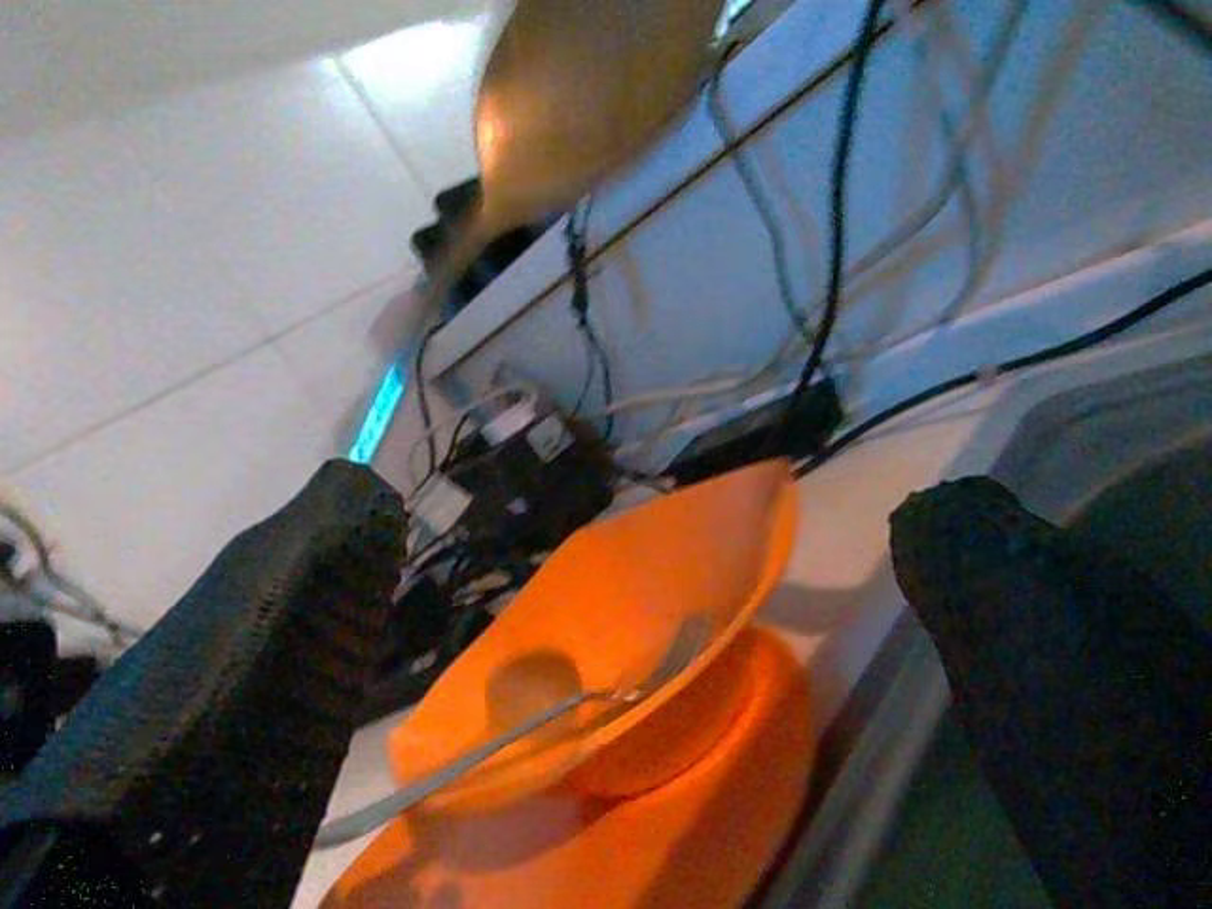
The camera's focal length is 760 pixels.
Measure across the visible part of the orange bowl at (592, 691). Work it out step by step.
Real span: about 15.6 cm
Opposite edges: (485, 809), (791, 475)
Span in the image = sqrt((791 - 485)^2 + (809 - 475)^2) = 453 px
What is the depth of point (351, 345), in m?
0.844
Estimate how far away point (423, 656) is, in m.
0.560
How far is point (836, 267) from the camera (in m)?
0.392
